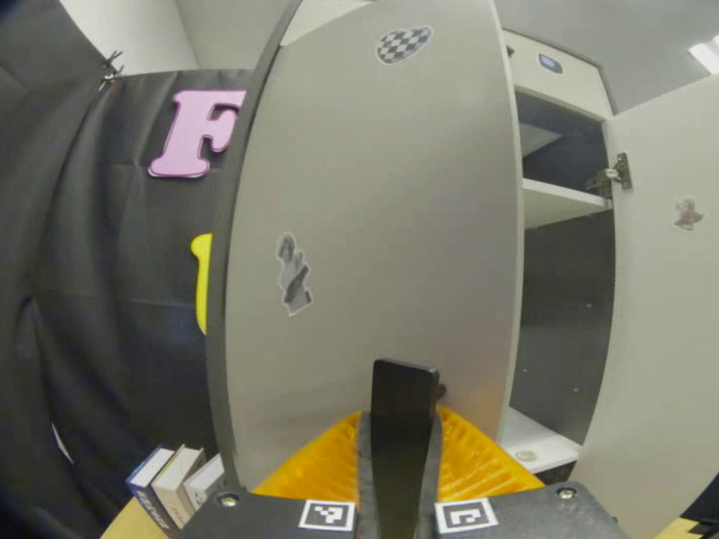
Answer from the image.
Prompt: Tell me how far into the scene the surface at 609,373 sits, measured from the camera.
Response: I'd estimate 33.5 cm.

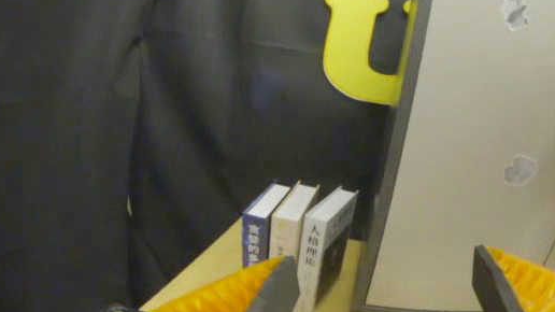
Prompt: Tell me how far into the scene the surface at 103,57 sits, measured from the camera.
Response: I'd estimate 84.6 cm.

